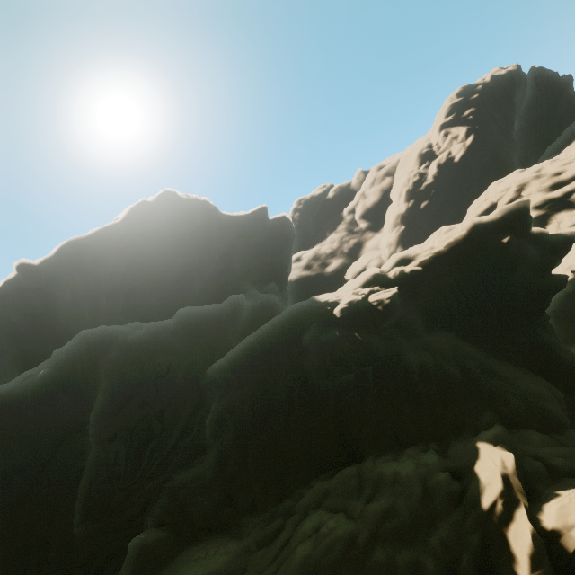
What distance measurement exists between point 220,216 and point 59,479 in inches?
1480

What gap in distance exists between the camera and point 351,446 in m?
15.9

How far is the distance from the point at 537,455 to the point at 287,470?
36.8 feet

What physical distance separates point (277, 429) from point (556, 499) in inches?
466

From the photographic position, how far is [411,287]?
65.8 feet

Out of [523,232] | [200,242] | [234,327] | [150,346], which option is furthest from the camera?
[200,242]

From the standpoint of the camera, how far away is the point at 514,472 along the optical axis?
32.2ft

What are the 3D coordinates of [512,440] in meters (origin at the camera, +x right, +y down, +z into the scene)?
(8.89, 6.05, 11.36)

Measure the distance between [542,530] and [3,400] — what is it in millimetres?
24819

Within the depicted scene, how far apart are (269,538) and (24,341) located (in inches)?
1522

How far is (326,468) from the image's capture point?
15680mm

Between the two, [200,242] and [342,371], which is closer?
[342,371]

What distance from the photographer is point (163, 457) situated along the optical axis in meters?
17.5

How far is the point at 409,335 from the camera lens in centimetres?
1888

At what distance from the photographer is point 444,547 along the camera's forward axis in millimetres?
8852

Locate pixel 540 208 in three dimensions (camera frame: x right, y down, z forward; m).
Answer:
(32.71, -10.17, 37.19)

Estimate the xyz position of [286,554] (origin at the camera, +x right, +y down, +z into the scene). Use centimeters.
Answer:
(-5, 1031, 1109)

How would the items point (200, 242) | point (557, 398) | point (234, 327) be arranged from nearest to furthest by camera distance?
point (557, 398) < point (234, 327) < point (200, 242)

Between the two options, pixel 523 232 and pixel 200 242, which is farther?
pixel 200 242

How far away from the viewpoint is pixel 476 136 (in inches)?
2208

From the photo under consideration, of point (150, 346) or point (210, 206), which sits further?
point (210, 206)

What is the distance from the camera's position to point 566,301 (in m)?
30.1

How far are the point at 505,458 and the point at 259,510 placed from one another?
37.5 ft
